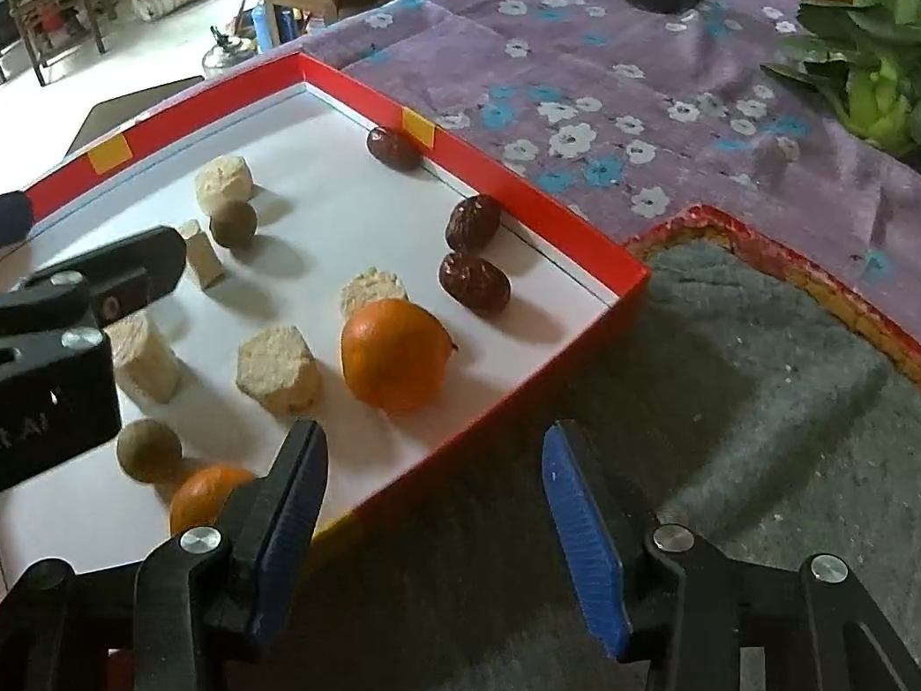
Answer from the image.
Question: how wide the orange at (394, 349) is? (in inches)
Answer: 1.3

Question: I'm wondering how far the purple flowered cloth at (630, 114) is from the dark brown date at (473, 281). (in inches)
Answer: 7.0

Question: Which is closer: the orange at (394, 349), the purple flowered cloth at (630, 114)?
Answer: orange

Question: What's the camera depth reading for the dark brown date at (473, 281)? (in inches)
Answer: 7.6

